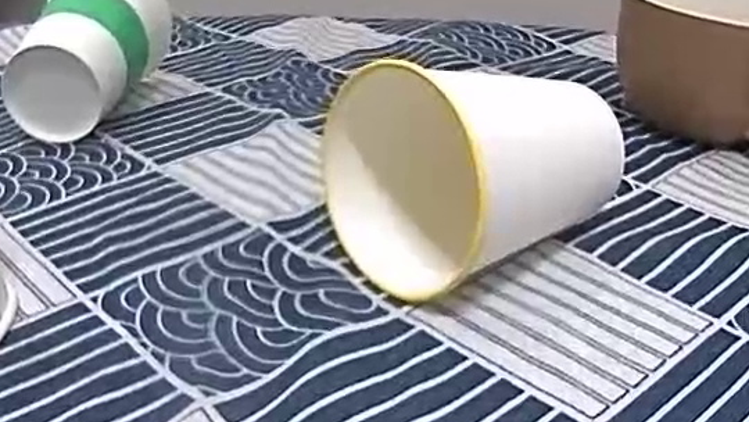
Q1. where is the yellow-rimmed white cup at (481, 165) relative to the matte tan mug at (713, 58) in camera left/right, up/down, forward/back terms? I need it in mm.
A1. 129mm to the left, 71mm down and 121mm back

Q2. Is the yellow-rimmed white cup too broad to fit between fingers with a 100mm opening? Reply YES or NO.
A2. NO

